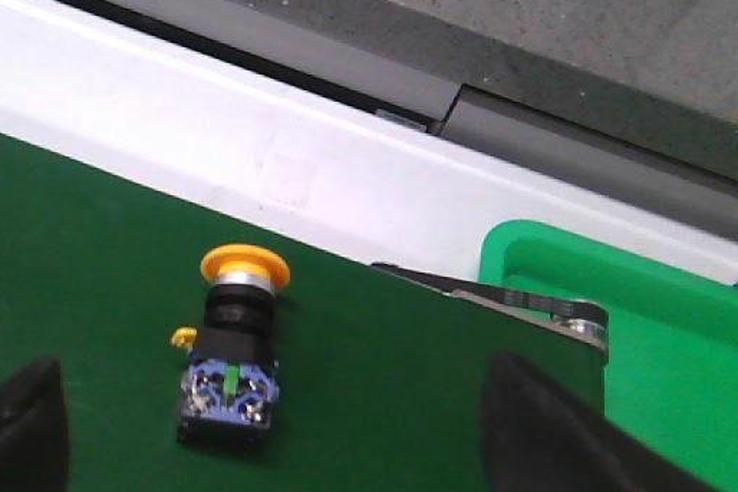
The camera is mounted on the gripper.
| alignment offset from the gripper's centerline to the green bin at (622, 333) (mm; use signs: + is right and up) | [205, -146] |
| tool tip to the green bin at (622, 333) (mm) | 377 |
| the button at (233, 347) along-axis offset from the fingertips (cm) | 14.0 |
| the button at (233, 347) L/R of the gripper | left |
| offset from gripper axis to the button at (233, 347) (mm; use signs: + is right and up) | [-20, -73] |
